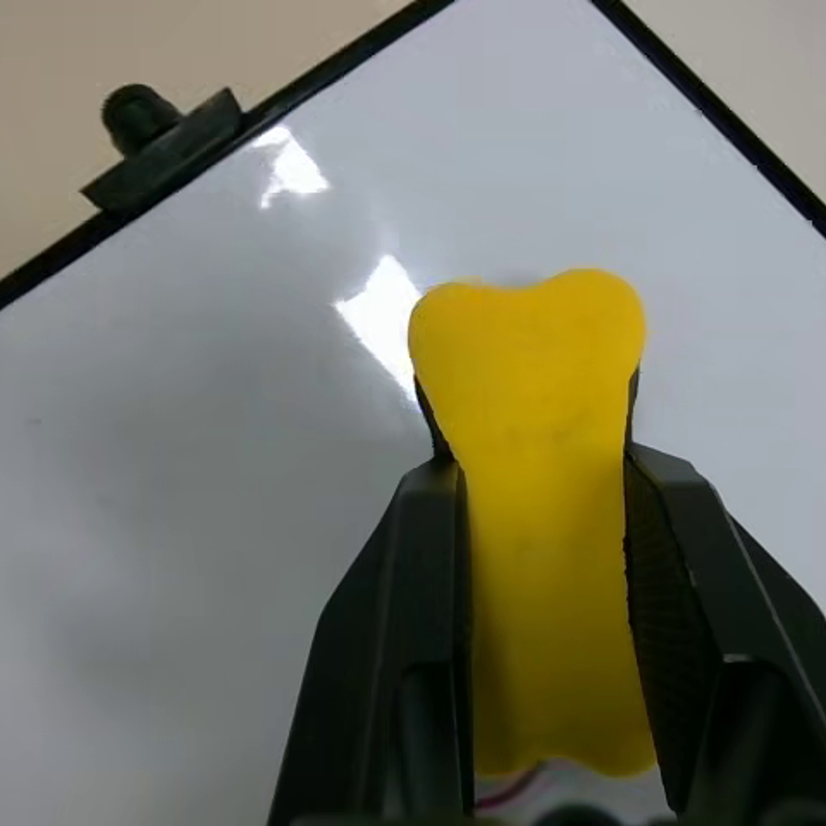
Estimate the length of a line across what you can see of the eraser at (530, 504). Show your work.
Physical size ≈ 6.5 cm
Opposite edges: (526, 285), (536, 762)
Size in pixels = √((536 - 526)² + (762 - 285)²) = 477 px
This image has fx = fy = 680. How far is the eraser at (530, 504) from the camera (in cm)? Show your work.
Depth = focal length × physical size / size in pixels = 680 × 6.5 / 477 = 9.3 cm
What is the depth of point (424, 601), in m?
0.067
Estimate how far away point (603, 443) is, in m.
0.095
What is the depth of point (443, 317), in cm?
10.0
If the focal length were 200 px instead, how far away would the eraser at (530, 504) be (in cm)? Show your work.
Depth = focal length × physical size / size in pixels = 200 × 6.5 / 477 = 2.7 cm
